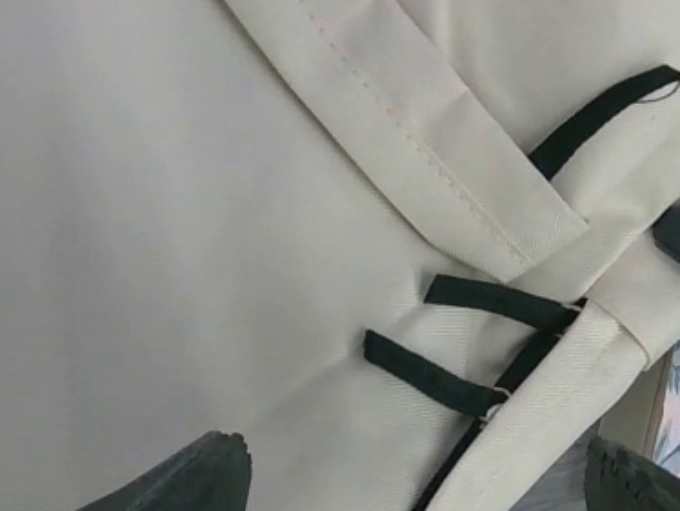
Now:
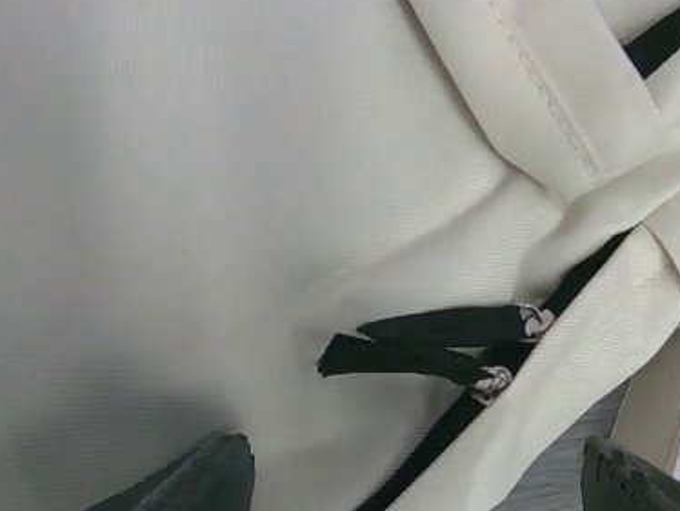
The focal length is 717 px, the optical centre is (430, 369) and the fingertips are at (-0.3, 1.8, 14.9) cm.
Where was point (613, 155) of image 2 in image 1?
[535, 244]
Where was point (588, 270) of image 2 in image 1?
[542, 343]
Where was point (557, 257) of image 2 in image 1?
[505, 334]
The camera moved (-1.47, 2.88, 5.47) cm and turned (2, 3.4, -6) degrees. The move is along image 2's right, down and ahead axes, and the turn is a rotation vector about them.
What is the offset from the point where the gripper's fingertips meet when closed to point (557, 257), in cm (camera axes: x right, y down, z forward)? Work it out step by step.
In image 1: (505, 334)
Lens distortion: small
Corrected for the turn = (505, 334) rotated by (-2, -3.4, 6) degrees = (464, 365)
Shift in y = 365 − 257 = 108 px
Pixels from centre = 365 − 369 = -4 px
Depth = (focal length × move down − pixels from centre × move ahead) ÷ shift = (717 × 2.88 − (-4) × 5.47) ÷ 108 = (2064.96 − (-21.88)) ÷ 108 = 2086.84 ÷ 108 = 19.3 cm
Right of the camera = (x − centre x) × depth ÷ focal length = (557 − 430) × 19.3 ÷ 717 = 3.4 cm
Down from the camera = (y − centre y) × depth ÷ focal length = (257 − 369) × 19.3 ÷ 717 = -3.0 cm
From the fingertips = (right, down, depth) − fingertips = (3.4, -3.0, 19.3) − (-0.3, 1.8, 14.9) = (3.7, -4.8, 4.4) cm
Between the fingers? no
